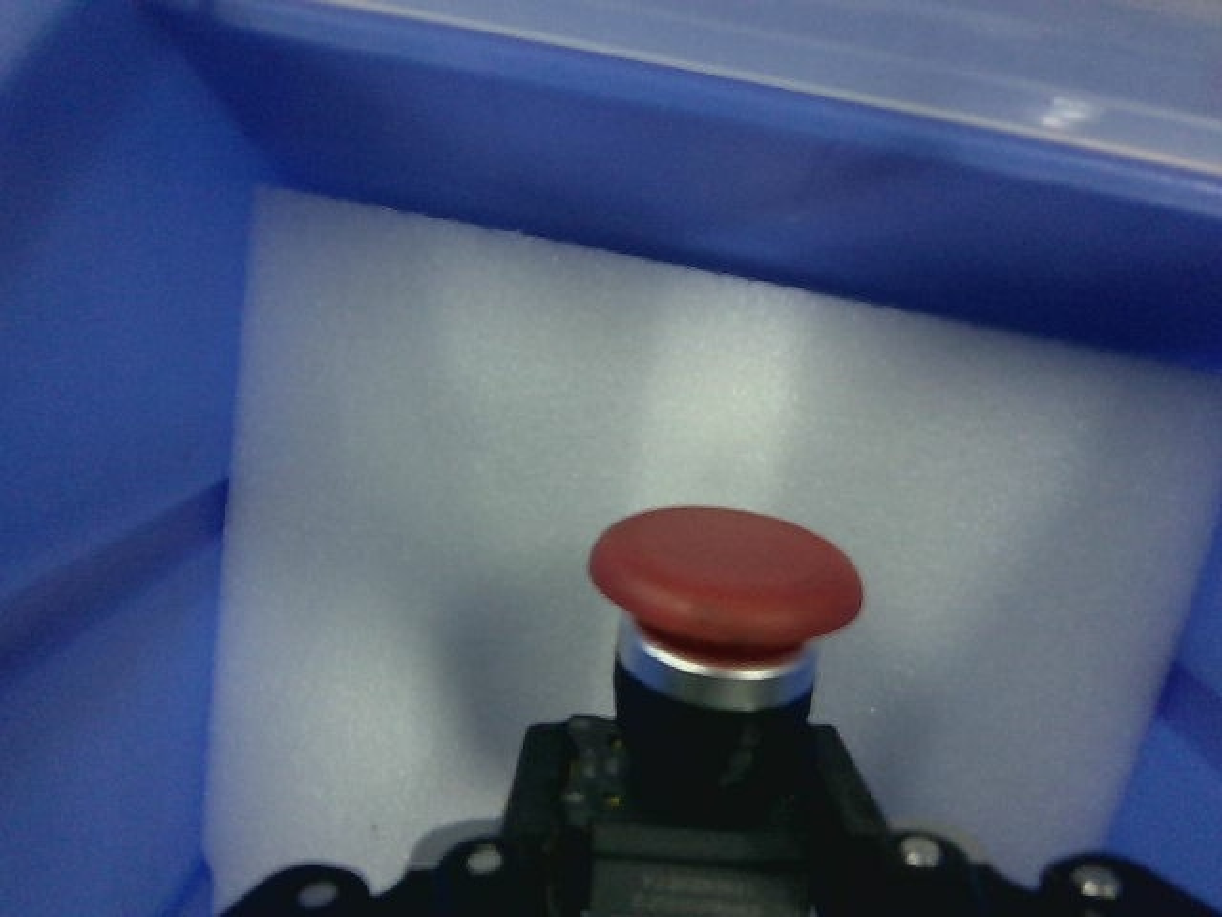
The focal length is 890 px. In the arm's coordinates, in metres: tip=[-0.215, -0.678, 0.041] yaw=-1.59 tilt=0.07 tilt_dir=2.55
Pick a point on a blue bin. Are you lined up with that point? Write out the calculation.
Blue bin: at (146, 115)
Where the gripper would land: (678, 744)
Offset right in the image: about -0.069 m
Offset up in the image: about 0.110 m
Image right, in the arm's axes = (cos(yaw), sin(yaw)) = (cos(-1.59), sin(-1.59)) = (-0.019, -1.000)
Image up, in the arm's axes = (-sin(yaw), cos(yaw)) = (1.000, -0.019)
Move = offset right * image right + offset up * image up = -0.069 * (-0.019, -1.000) + 0.110 * (1.000, -0.019) = (0.111, 0.067) m
Target = tip + move = (-0.215, -0.678) + (0.111, 0.067) = (-0.104, -0.611) m
Distance to move = sqrt(0.111^2 + 0.067^2) = 0.130 m
Lined up (within 0.02 m)? 0.130 >= 0.02, so no
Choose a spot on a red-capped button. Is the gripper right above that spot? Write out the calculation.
Red-capped button: at (718, 583)
Where the gripper would land: (678, 744)
Offset right in the image: about 0.005 m
Offset up in the image: about 0.044 m
Image right, in the arm's axes = (cos(yaw), sin(yaw)) = (cos(-1.59), sin(-1.59)) = (-0.019, -1.000)
Image up, in the arm's axes = (-sin(yaw), cos(yaw)) = (1.000, -0.019)
Move = offset right * image right + offset up * image up = 0.005 * (-0.019, -1.000) + 0.044 * (1.000, -0.019) = (0.044, -0.006) m
Target = tip + move = (-0.215, -0.678) + (0.044, -0.006) = (-0.171, -0.684) m
Distance to move = sqrt(0.044^2 + (-0.006)^2) = 0.044 m
Lined up (within 0.02 m)? 0.044 >= 0.02, so no
